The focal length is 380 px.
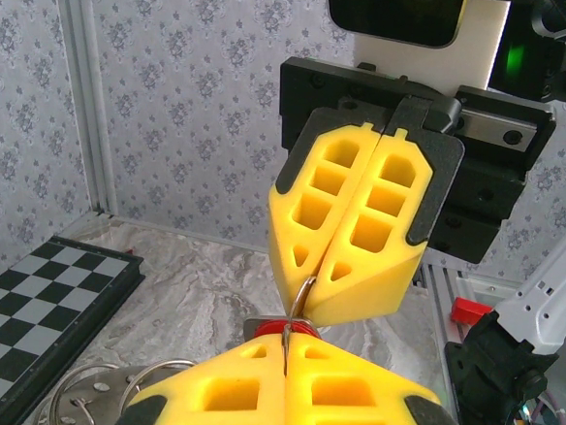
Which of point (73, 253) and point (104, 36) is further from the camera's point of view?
point (104, 36)

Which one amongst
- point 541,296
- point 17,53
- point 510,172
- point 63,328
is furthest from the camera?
point 17,53

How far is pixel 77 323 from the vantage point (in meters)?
0.514

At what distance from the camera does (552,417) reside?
0.518 m

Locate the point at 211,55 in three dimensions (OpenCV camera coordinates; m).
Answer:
(-0.130, -0.285, 0.689)

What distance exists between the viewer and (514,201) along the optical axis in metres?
0.146

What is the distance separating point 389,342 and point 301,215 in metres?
0.546

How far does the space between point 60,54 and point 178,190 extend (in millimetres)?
337

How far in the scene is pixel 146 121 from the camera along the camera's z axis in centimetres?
77.6

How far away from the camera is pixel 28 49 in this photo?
0.620m

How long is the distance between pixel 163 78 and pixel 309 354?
745mm

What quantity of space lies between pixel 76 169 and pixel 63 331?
41.2cm

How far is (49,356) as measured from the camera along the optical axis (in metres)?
0.467

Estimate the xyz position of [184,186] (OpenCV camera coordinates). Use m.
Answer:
(-0.216, -0.056, 0.834)

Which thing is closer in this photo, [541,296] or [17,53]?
[541,296]

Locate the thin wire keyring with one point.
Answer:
(302, 294)

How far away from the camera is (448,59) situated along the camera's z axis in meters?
0.140

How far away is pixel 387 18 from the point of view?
0.118 m
